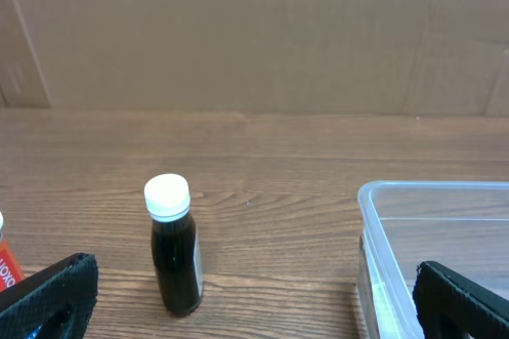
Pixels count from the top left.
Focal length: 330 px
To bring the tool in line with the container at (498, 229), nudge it right.
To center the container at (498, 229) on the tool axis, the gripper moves 19.7 centimetres to the right and 9.9 centimetres down.
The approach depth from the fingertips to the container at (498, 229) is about 14.3 centimetres.
